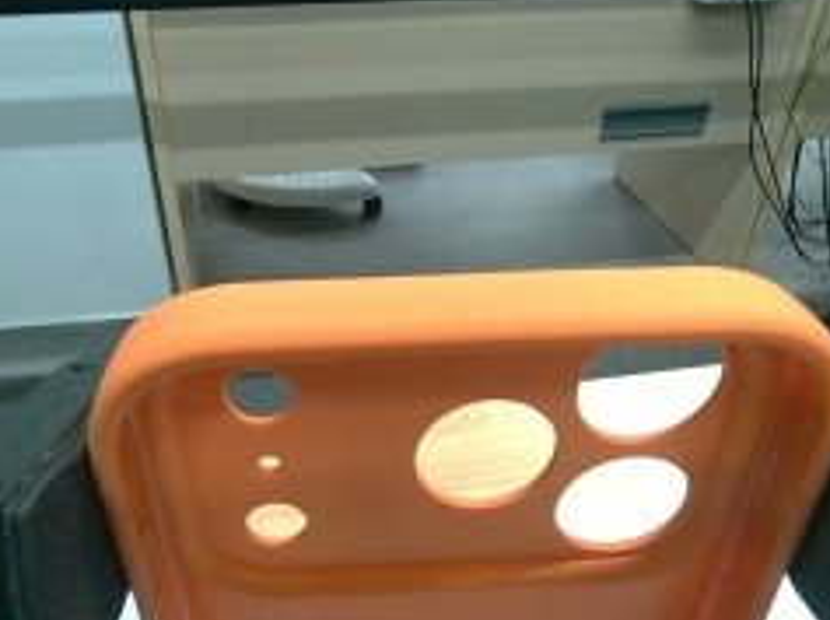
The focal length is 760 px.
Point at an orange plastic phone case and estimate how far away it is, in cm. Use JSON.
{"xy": [390, 611], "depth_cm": 9.4}
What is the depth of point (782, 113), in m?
1.458
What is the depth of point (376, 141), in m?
1.363
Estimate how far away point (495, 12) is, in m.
1.251
